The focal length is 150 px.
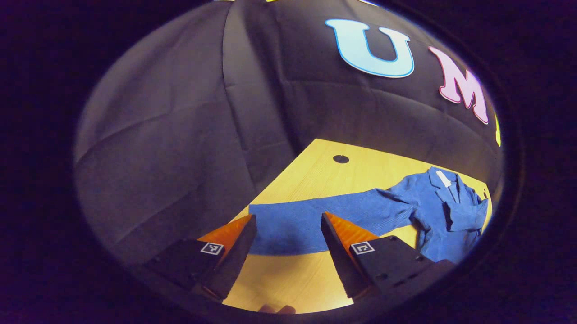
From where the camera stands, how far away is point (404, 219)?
0.221 metres

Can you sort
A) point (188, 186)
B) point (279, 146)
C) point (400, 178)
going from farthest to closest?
point (279, 146) → point (188, 186) → point (400, 178)

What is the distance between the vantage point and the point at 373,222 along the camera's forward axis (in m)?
0.237

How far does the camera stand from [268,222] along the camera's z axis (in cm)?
26.3

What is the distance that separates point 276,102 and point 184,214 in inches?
27.89

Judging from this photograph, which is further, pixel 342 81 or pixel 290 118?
pixel 290 118

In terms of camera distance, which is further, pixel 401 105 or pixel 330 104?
pixel 330 104

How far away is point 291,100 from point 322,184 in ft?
1.390

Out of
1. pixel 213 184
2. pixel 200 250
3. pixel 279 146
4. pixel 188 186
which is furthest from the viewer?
pixel 279 146

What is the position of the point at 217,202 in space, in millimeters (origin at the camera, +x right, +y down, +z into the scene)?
(-342, 200, 606)

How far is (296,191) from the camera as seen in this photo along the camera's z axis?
338 millimetres

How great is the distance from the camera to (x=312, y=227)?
249 mm

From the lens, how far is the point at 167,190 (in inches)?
16.11

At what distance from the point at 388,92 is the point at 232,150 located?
67.9 cm

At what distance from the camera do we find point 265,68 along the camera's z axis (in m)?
0.483

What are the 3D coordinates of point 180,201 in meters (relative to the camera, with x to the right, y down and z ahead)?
(-0.457, 0.174, 0.462)

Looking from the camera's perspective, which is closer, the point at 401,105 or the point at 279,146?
the point at 401,105

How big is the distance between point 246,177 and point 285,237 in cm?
51.8

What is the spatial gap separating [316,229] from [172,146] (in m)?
0.551

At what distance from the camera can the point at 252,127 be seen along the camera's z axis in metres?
0.609

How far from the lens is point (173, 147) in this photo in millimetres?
403

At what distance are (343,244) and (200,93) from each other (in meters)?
0.632

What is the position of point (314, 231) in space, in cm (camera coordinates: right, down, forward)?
(4.7, 14.1, 24.3)
